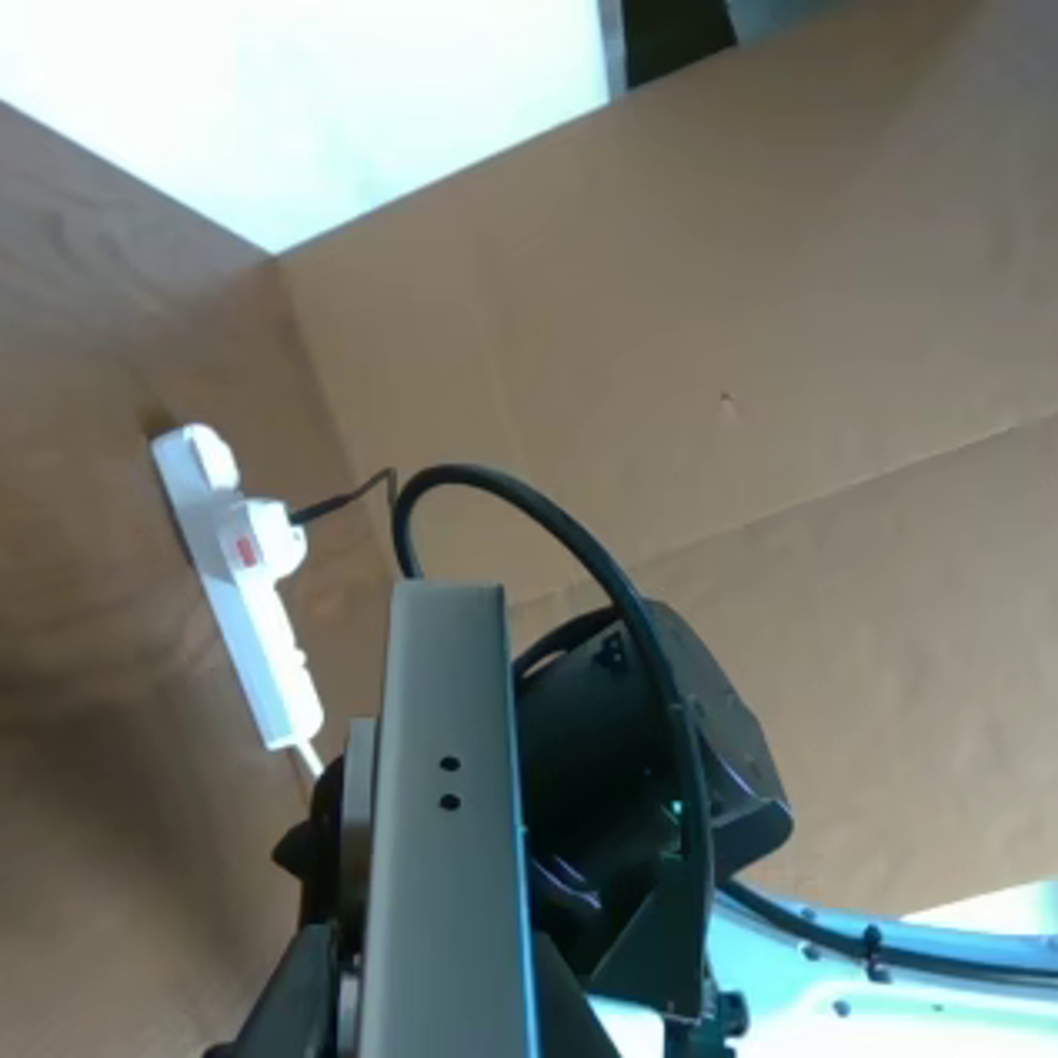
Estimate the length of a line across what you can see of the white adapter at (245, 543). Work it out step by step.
True size ≈ 21.0 cm
Edges: (199, 424), (319, 728)
Apparent size = √((319 − 199)² + (728 − 424)²) = 327 px
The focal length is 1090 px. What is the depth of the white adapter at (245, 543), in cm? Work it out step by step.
Distance = focal length × true size ÷ apparent size = 1090 × 21.0 ÷ 327 = 70.0 cm
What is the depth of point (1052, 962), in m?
0.355
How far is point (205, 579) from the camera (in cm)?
67.9
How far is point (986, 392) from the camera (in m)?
0.964
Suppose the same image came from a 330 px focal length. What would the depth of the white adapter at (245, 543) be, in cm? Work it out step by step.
Distance = focal length × true size ÷ apparent size = 330 × 21.0 ÷ 327 = 21.2 cm
